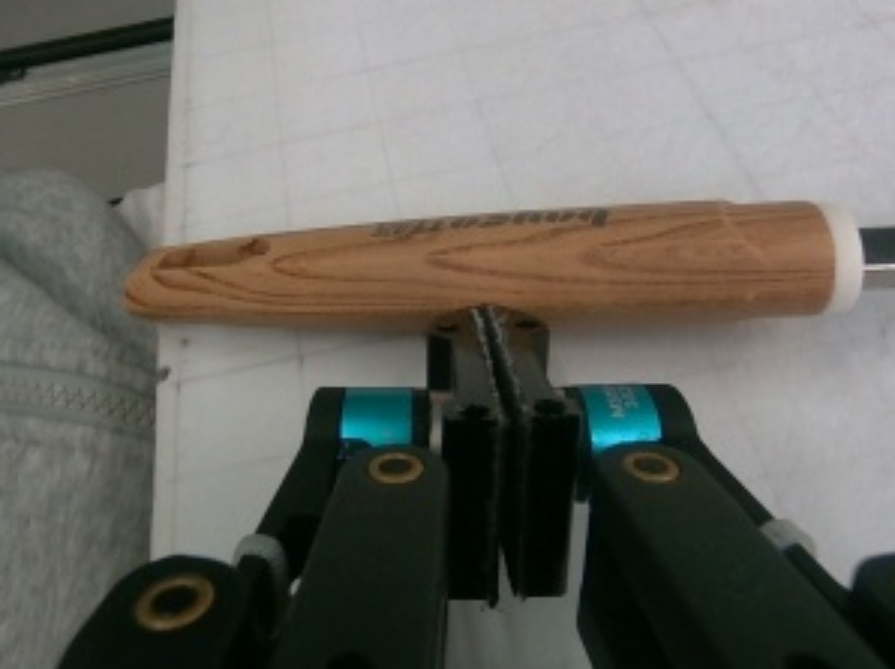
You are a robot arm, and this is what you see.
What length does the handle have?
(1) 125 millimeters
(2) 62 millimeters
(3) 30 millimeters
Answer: 1
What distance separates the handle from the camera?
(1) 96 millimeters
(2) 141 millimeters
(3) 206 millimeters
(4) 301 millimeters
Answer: 1
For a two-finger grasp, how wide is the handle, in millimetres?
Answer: 14 millimeters.
